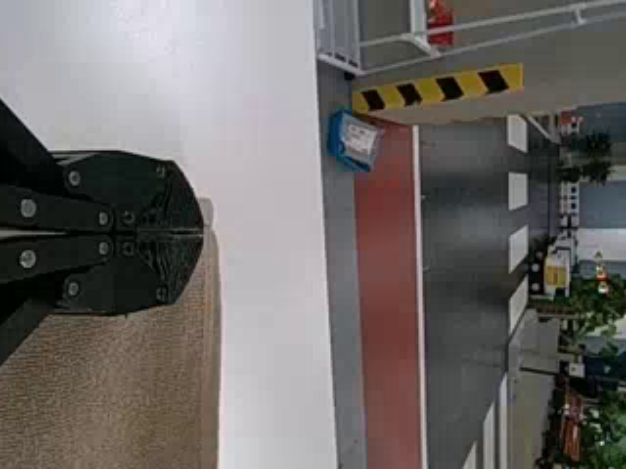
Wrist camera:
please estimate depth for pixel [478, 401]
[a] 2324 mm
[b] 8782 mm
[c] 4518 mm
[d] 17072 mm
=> [c]
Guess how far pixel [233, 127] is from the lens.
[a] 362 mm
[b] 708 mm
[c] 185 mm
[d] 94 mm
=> [a]
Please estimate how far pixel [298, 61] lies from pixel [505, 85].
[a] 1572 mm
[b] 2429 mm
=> [a]
